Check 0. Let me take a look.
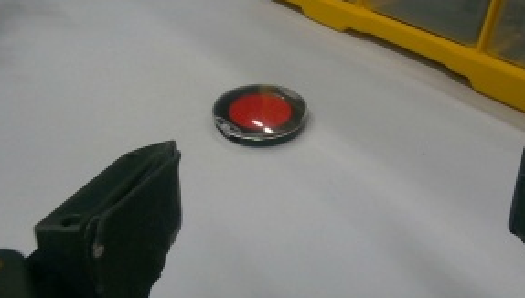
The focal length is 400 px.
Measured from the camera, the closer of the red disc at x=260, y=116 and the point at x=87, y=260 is the point at x=87, y=260.
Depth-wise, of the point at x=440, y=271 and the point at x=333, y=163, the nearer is the point at x=440, y=271.
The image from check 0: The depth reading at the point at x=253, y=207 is 20 cm.
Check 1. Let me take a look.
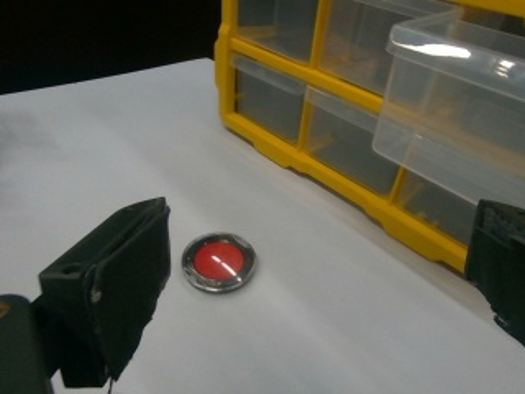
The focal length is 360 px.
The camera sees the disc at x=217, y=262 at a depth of 30 cm.
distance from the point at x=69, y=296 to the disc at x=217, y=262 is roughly 24 cm
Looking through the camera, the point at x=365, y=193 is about 36 cm away.
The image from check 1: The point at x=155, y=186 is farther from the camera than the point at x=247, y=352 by 14 cm.
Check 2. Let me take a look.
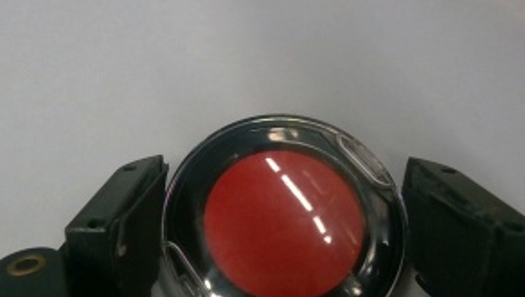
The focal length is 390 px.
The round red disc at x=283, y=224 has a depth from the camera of 8 cm.
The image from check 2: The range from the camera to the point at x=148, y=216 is 8 cm.
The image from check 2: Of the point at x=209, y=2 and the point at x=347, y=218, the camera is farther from the point at x=209, y=2.
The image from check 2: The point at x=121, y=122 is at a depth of 12 cm.
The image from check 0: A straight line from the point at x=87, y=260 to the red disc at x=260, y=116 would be 20 cm long.
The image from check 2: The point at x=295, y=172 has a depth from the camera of 9 cm.
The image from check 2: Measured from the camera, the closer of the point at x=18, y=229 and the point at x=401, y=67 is the point at x=18, y=229.
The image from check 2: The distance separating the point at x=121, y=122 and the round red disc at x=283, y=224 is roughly 7 cm.
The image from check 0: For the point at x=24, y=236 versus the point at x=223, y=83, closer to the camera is the point at x=24, y=236.
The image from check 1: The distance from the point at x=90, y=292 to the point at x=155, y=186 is 33 cm.
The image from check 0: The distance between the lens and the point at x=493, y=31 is 27 cm.
